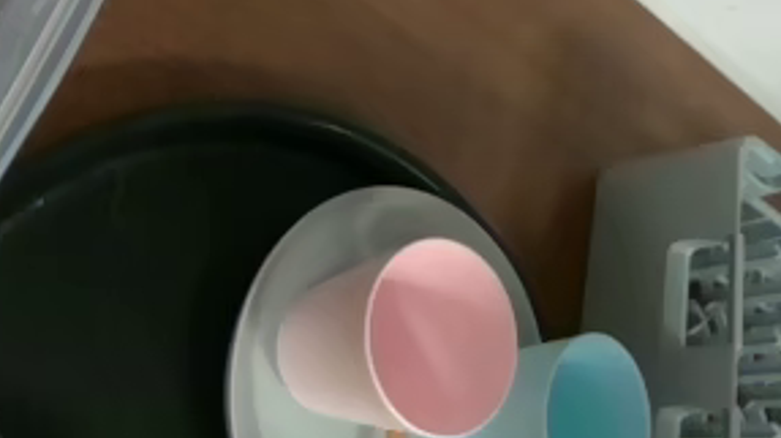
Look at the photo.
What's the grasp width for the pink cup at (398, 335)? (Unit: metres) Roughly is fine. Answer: 0.07 m or so.
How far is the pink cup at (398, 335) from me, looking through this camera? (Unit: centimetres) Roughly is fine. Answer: Maybe 34 cm.
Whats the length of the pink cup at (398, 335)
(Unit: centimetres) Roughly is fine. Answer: Estimated 10 cm.
